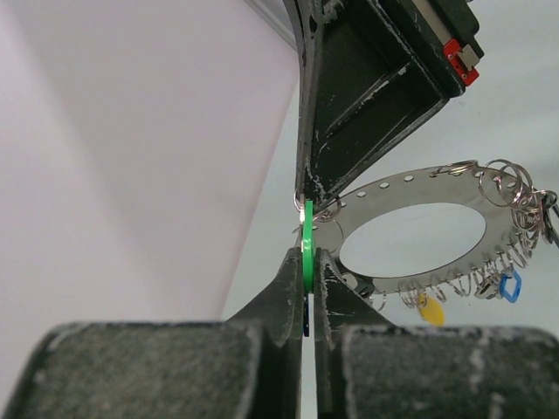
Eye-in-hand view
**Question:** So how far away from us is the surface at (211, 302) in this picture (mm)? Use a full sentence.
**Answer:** Measured from the camera, the surface at (211, 302) is 726 mm away.

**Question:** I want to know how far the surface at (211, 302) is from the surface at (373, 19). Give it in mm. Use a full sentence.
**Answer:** In the real scene, the surface at (211, 302) and the surface at (373, 19) are separated by 646 mm, point to point.

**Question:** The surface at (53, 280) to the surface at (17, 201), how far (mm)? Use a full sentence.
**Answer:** The 3D distance between the surface at (53, 280) and the surface at (17, 201) comes to 122 mm.

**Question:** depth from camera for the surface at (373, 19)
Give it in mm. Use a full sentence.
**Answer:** Relative to the camera, the surface at (373, 19) sits at a depth of 157 mm.

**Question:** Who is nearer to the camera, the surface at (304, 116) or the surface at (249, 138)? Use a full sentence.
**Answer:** Comparing the surface at (304, 116) and the surface at (249, 138), the smaller distance from the camera belongs to the surface at (304, 116).

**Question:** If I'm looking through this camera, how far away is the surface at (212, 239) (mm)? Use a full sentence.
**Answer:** From the lens, the surface at (212, 239) is about 739 mm away.

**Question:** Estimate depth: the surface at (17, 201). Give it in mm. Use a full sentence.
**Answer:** The distance between the camera and the surface at (17, 201) comes out to 554 mm.

